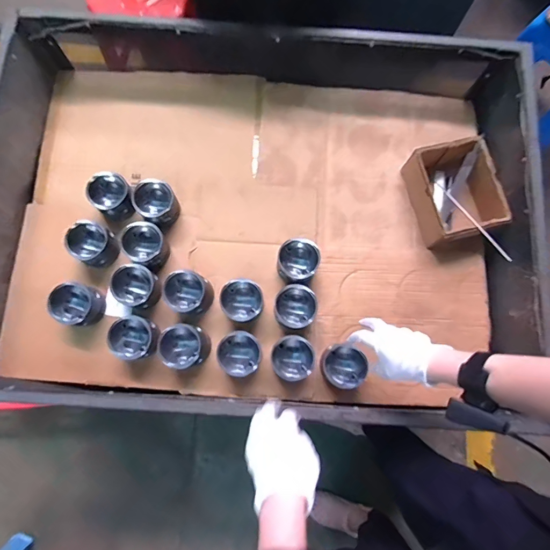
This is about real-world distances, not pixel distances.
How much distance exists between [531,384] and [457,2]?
123.0cm

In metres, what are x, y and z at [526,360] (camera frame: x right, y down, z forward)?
(0.290, 0.098, 0.453)

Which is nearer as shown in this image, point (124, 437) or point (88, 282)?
point (88, 282)

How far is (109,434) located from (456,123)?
1317 millimetres

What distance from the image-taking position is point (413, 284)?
32.99 inches

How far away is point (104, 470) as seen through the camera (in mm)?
1207

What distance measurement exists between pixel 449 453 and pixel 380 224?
860mm

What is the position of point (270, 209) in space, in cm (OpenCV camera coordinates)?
(-0.9, -14.7, 88.5)

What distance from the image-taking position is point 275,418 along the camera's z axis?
1.834 feet

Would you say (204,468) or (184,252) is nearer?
(184,252)

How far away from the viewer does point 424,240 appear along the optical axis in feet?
2.883

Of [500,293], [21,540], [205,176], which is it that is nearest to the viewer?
[500,293]

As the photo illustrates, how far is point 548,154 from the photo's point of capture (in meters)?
1.433

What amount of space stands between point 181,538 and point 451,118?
56.38 inches

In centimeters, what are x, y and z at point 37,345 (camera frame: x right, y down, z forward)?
(-50.2, 14.9, 83.1)

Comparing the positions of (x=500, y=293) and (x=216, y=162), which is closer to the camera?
(x=500, y=293)

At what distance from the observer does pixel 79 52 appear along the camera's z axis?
4.629 ft

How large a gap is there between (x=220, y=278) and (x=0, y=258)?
1.489 ft

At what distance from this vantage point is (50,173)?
887mm

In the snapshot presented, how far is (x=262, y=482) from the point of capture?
503mm

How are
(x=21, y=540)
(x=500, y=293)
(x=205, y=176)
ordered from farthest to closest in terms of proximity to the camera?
(x=21, y=540) > (x=205, y=176) > (x=500, y=293)

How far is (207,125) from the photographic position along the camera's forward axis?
3.009 feet

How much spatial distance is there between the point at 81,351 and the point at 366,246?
65.6cm
